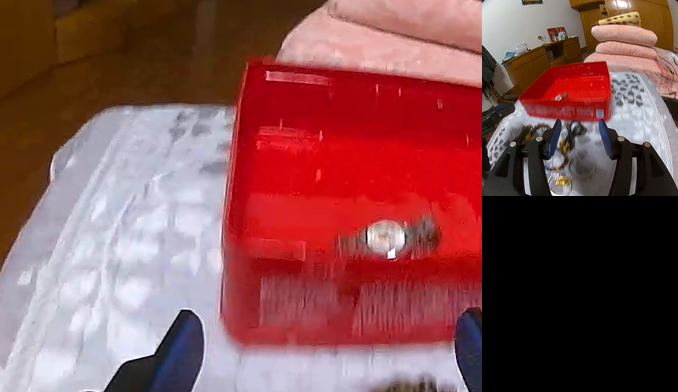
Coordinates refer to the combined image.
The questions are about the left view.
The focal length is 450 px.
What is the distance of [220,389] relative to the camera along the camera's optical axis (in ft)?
0.634

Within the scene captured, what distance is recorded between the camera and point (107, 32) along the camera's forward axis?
1.895 m

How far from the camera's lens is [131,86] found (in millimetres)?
1659

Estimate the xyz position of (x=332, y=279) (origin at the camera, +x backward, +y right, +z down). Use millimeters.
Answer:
(-179, 37, 35)

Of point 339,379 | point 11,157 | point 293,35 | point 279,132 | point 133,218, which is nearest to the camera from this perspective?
point 339,379

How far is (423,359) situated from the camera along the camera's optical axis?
0.671 ft

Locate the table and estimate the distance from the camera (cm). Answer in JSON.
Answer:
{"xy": [97, 254], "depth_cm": 26.0}

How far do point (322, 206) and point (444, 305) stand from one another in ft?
0.447

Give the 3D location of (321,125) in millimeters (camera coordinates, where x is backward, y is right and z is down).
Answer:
(-382, 70, -62)

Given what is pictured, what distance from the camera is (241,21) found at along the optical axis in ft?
8.171

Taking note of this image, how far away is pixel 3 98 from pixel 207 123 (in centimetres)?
146.0

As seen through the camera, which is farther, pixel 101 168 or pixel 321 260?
pixel 101 168

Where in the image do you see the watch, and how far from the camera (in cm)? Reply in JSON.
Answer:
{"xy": [388, 236], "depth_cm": 26.1}

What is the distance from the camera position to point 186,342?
101 millimetres

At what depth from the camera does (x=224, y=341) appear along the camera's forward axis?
216mm

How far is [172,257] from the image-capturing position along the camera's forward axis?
0.263 m

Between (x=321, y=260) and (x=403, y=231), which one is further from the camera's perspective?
(x=403, y=231)

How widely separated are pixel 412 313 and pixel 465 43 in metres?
0.846

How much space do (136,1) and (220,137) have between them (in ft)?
6.596
